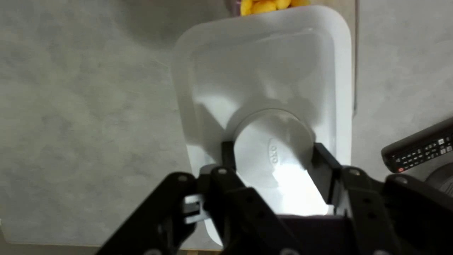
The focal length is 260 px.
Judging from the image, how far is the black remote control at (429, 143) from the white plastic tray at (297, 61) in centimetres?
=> 44.3 cm
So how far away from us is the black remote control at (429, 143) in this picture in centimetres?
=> 45.5 cm
